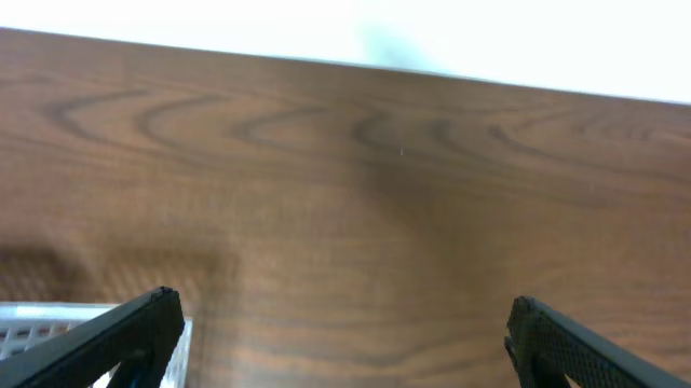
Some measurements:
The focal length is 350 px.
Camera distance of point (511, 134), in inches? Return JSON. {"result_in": 16.9}
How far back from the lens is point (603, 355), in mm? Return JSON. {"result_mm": 63}
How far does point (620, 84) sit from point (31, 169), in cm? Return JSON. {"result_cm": 69.0}
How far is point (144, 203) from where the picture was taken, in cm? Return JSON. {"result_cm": 36.0}
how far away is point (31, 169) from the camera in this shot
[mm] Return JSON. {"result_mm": 359}
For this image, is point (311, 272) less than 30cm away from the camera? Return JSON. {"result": false}
